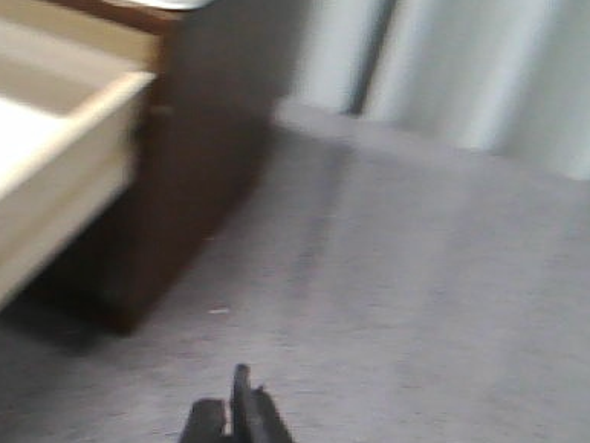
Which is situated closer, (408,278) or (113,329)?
(113,329)

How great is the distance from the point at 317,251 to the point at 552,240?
230 millimetres

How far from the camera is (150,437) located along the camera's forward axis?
1.347ft

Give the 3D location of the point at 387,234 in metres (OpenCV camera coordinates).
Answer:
(0.078, 0.011, 0.649)

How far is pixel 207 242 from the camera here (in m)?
0.58

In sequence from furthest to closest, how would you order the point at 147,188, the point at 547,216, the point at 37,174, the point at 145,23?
the point at 547,216 → the point at 147,188 → the point at 145,23 → the point at 37,174

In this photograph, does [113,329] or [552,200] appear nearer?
[113,329]

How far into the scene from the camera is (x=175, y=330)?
48.8 cm

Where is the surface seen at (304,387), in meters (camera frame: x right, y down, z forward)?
(0.006, 0.104, 0.471)

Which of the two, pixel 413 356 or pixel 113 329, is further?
pixel 413 356

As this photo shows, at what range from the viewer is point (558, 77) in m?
0.78

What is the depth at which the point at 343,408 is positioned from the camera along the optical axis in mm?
463

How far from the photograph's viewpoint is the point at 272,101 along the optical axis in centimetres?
62.4

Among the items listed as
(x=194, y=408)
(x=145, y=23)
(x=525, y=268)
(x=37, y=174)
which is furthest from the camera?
(x=525, y=268)

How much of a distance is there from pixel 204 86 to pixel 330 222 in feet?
0.77

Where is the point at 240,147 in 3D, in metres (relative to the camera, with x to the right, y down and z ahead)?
(-0.042, -0.057, 0.579)

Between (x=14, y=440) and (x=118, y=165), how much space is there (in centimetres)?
15.8

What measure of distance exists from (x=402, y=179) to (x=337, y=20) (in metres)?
0.19

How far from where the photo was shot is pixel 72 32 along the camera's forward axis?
45.2cm

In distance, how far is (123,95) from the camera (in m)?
0.37

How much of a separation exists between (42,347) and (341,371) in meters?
0.19

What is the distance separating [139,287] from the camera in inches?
18.20

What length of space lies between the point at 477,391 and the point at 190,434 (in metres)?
0.43
